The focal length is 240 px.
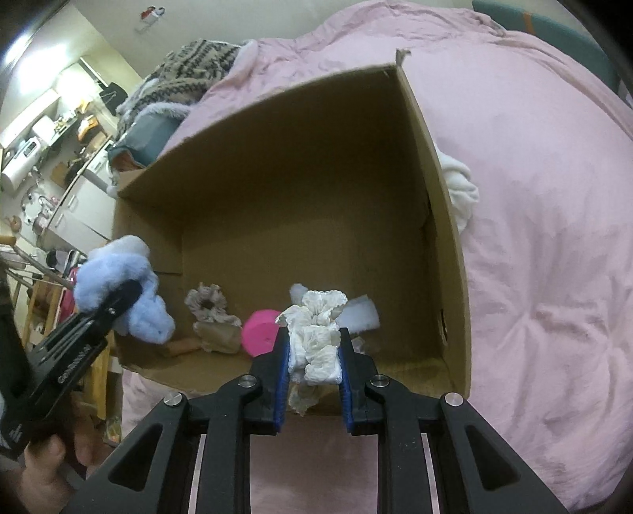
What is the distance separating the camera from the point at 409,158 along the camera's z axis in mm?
160

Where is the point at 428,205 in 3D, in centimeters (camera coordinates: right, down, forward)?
(7.1, -4.3, 13.6)

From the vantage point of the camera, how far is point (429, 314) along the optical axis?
0.173 meters

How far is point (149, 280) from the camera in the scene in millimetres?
174

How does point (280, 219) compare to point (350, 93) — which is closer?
point (350, 93)

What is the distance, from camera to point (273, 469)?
0.161 m

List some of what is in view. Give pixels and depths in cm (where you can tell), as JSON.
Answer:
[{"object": "white soft cloth", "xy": [461, 190], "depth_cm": 18.0}, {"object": "bedspread", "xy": [534, 237]}, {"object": "beige scrunchie", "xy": [208, 305], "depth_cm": 24.1}, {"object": "white ruffled scrunchie", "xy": [317, 336], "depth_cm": 10.9}]

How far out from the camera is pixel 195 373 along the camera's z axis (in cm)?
17.3

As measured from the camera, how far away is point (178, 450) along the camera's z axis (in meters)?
0.047

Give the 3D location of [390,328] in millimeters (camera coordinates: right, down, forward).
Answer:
(60, 43, 184)

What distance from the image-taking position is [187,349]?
0.235 metres

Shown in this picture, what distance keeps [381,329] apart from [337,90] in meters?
0.175

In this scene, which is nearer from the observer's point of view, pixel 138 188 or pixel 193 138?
pixel 193 138

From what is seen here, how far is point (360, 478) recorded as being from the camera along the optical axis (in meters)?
0.135

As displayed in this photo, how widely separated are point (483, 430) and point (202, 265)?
0.287 meters

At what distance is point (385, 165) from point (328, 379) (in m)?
0.184

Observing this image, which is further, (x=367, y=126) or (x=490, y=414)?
(x=367, y=126)

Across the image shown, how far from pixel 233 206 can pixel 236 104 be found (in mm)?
571
